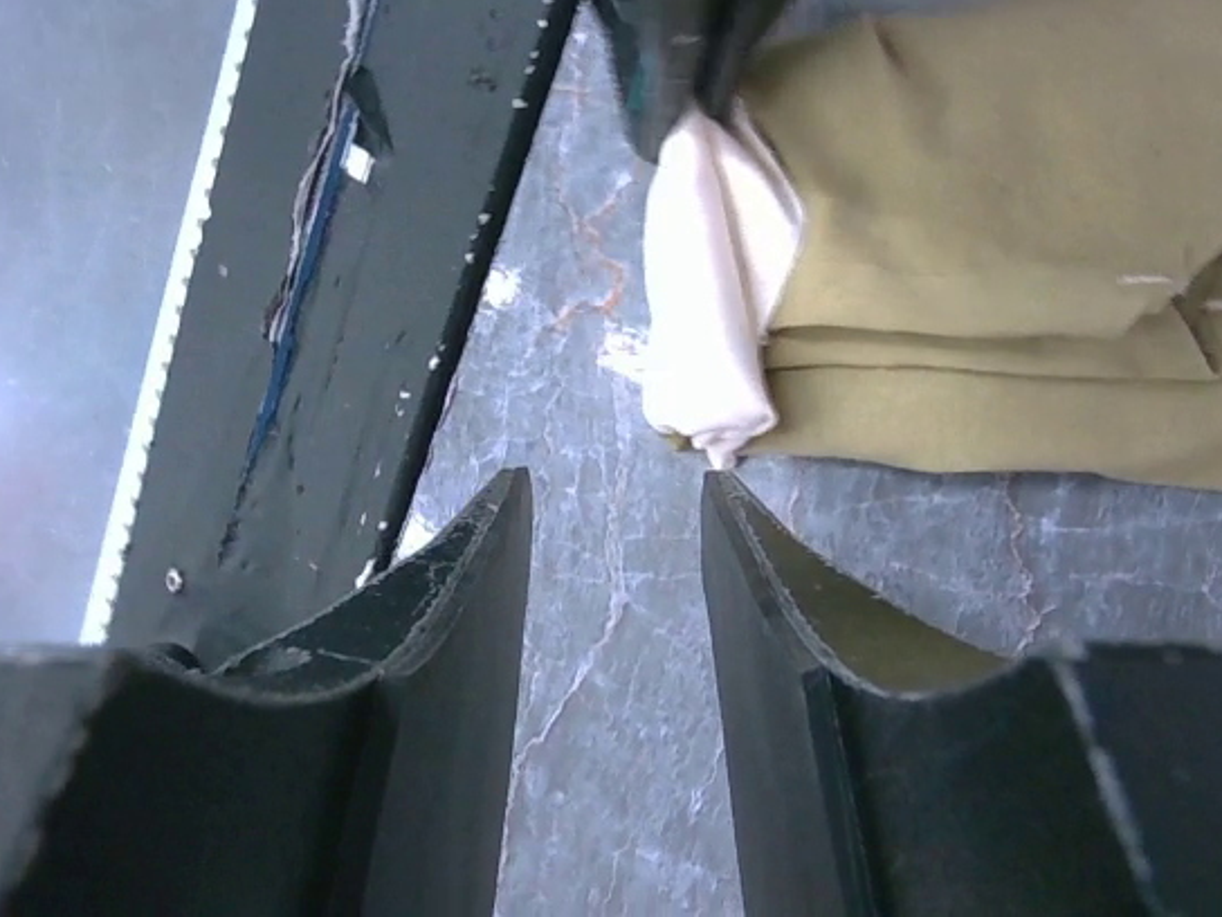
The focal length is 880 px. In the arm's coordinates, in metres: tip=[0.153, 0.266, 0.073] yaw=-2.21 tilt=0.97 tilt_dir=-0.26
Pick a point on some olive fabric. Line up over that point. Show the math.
Olive fabric: pixel (1072, 264)
Spot straight below the gripper: (745, 470)
Offset right in the picture ~ 0.069 m
Offset up in the picture ~ 0.041 m
Picture right, in the arm's axes = (cos(yaw), sin(yaw)) = (cos(-2.21), sin(-2.21)) = (-0.597, -0.803)
Picture up, in the arm's axes = (-sin(yaw), cos(yaw)) = (0.803, -0.597)
Move = offset right * picture right + offset up * picture up = 0.069 * (-0.597, -0.803) + 0.041 * (0.803, -0.597) = (-0.008, -0.080) m
Target = tip + move = (0.153, 0.266) + (-0.008, -0.080) = (0.145, 0.186) m
Length of the move = sqrt((-0.008)**2 + (-0.080)**2) = 0.080 m
Lined up to begin with (within 0.02 m)? 0.080 >= 0.02, so no
